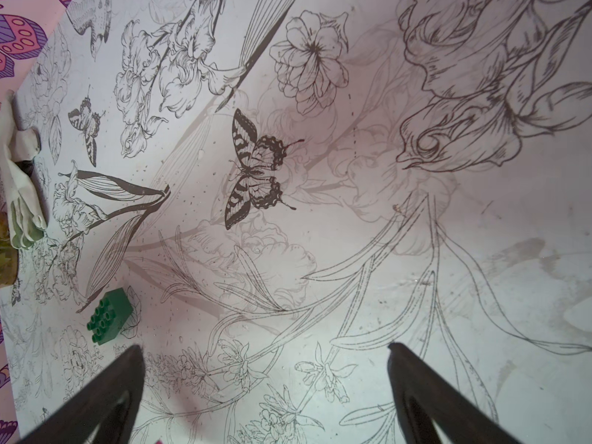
| end effector to the green lego brick at <114, 309> axial | 0.15 m |
| side offset the green lego brick at <114, 309> | left 0.17 m |
